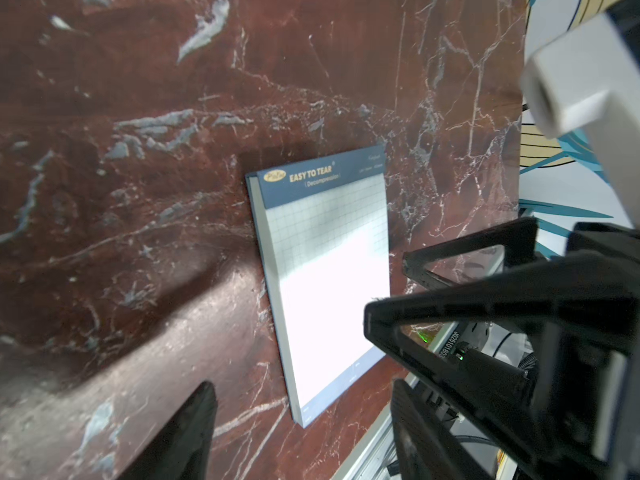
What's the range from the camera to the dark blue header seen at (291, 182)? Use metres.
Approximately 0.131 metres

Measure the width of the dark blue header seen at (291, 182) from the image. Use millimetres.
Approximately 16 millimetres

